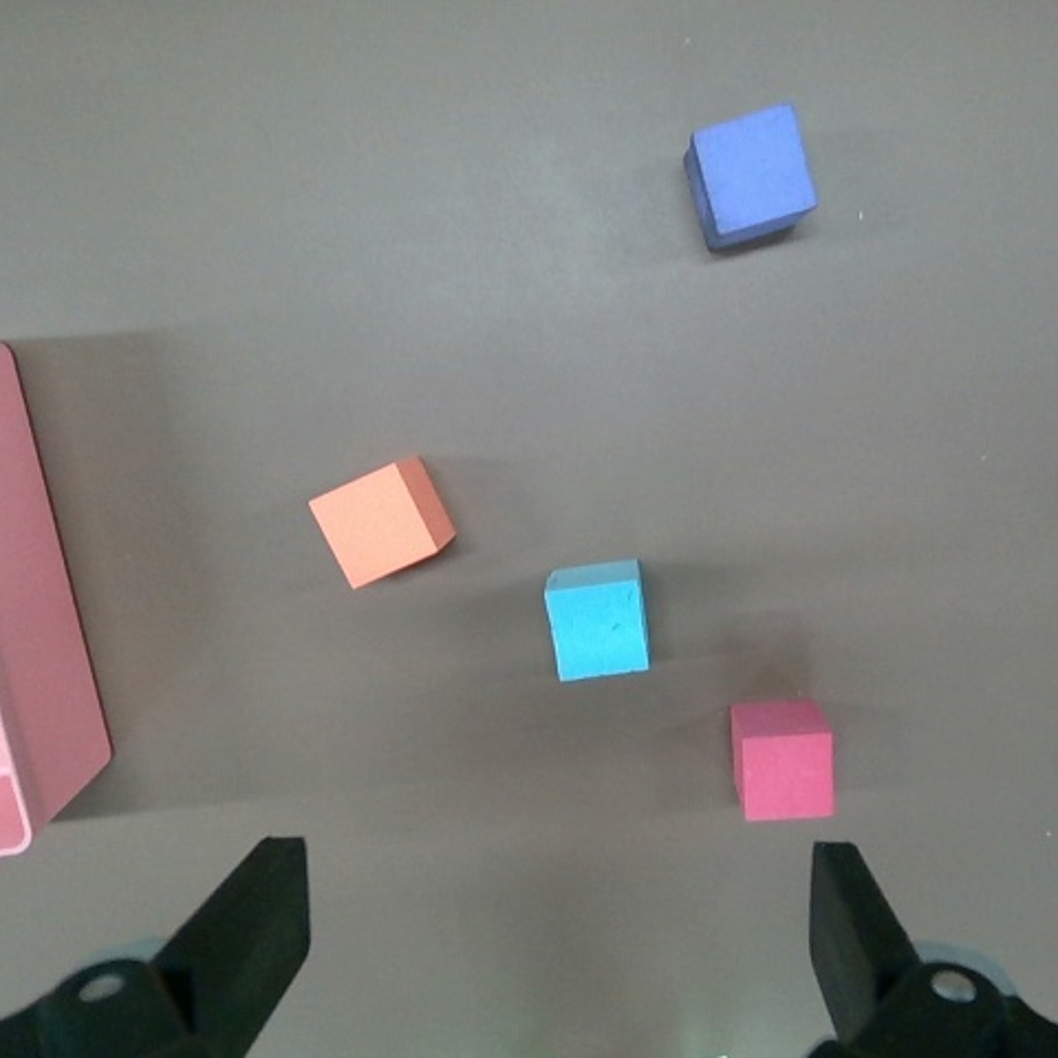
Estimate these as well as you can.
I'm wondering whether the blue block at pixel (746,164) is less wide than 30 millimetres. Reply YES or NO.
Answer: NO.
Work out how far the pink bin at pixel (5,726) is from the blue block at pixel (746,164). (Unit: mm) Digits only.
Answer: 546
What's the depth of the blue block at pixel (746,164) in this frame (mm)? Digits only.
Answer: 483
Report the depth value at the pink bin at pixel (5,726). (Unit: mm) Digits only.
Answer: 505
